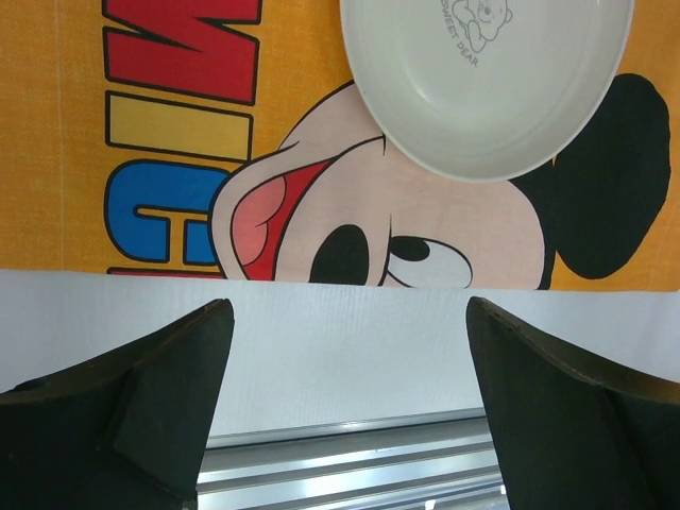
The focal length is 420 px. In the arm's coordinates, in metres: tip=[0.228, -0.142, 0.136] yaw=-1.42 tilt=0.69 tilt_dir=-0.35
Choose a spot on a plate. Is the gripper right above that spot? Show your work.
Plate: at (480, 87)
Where the gripper would land: (279, 236)
Error right in the image ≈ 0.135 m
Error up in the image ≈ 0.090 m
Image right, in the arm's axes = (cos(yaw), sin(yaw)) = (cos(-1.42), sin(-1.42)) = (0.150, -0.989)
Image up, in the arm's axes = (-sin(yaw), cos(yaw)) = (0.989, 0.150)
Move = error right × image right + error up × image up = 0.135 × (0.150, -0.989) + 0.090 × (0.989, 0.150) = (0.109, -0.120) m
Target = tip + move = (0.228, -0.142) + (0.109, -0.120) = (0.337, -0.262) m
Length of the move = √(0.109² + (-0.120)²) = 0.162 m
Lined up (within 0.02 m)? 0.162 ≥ 0.02, so no
